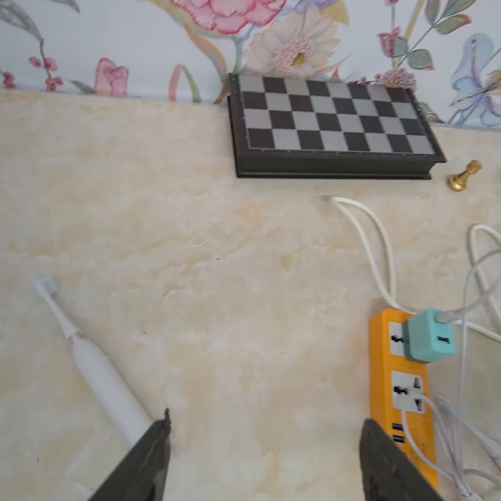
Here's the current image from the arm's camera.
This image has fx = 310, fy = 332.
Straight-line distance, gripper fingertips to the power strip? Tell me briefly.
Answer:
Around 261 millimeters to the power strip.
The white electric toothbrush seen at [116, 398] — left of the gripper or not?
Answer:
yes
The teal adapter closer than 400 millimeters to the fingertips?
Answer:
yes
